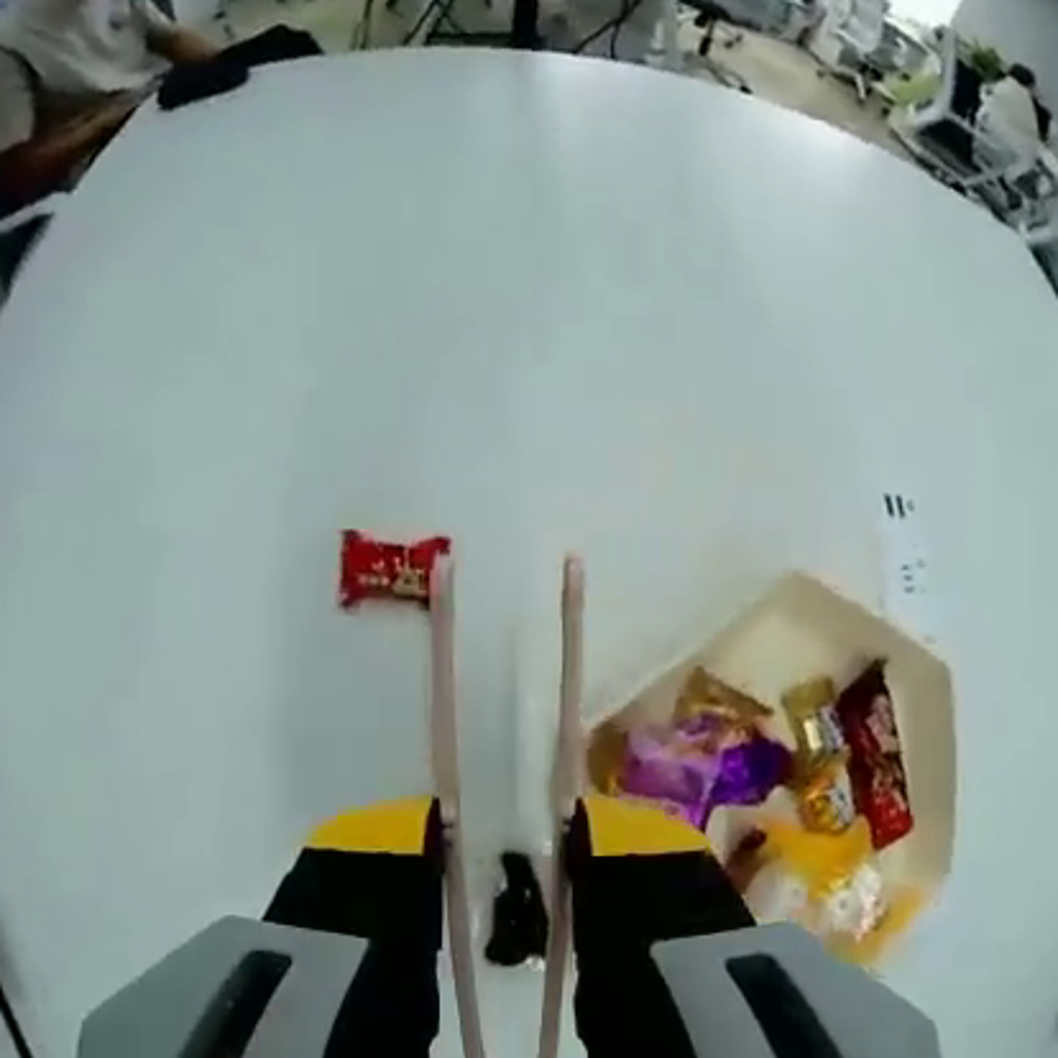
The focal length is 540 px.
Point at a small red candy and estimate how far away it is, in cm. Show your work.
Location: (379, 568)
Edges: (342, 568), (431, 573)
Size in the image = √((431 − 342)² + (573 − 568)²) = 89 px
Physical size ≈ 3.6 cm
Distance from the camera = focal length × physical size / size in the image = 540 × 3.6 / 89 = 21.8 cm
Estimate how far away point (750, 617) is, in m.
0.199
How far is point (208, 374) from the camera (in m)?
0.232
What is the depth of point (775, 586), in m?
0.195
